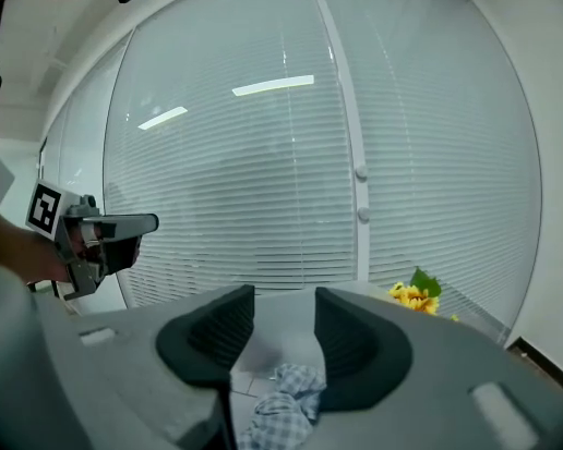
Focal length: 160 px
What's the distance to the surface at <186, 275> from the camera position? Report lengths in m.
0.561 m.

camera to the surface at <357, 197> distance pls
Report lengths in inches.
15.7 in.

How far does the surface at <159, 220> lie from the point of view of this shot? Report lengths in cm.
53.9 cm.

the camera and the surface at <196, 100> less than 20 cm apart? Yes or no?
No.

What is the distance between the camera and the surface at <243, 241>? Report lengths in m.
0.499 m.

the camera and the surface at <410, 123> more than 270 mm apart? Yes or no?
Yes.

